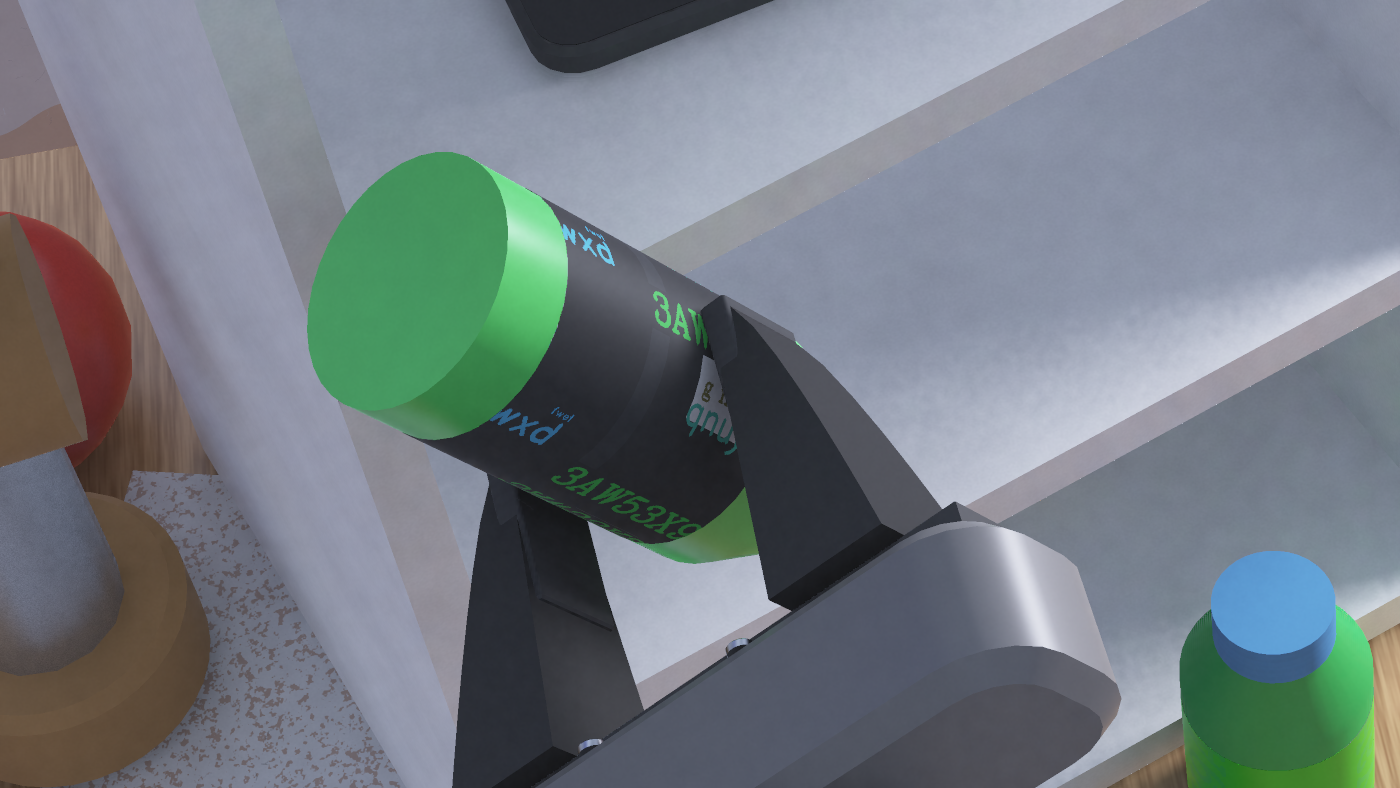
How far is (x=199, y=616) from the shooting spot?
1100 millimetres

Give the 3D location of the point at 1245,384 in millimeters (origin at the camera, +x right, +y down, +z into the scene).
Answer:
(130, -2, 942)

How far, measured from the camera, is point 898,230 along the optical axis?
0.969 m

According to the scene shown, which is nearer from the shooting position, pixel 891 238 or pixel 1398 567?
pixel 891 238

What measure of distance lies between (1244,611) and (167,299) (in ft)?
0.940

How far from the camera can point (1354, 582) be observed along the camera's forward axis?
3.470 feet

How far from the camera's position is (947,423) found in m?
0.933

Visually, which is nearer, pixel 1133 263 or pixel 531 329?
pixel 531 329

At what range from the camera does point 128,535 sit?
1.097 m

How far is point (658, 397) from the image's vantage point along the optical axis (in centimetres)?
68.9

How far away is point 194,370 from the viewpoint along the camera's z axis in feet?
3.451

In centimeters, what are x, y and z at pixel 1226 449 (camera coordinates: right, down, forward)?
(14.4, 1.5, 108.9)

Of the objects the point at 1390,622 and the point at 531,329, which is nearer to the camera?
the point at 531,329

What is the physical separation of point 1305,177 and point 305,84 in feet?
0.863

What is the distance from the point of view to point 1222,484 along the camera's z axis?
1082mm

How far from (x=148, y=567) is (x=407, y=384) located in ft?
1.437

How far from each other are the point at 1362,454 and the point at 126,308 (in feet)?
1.222

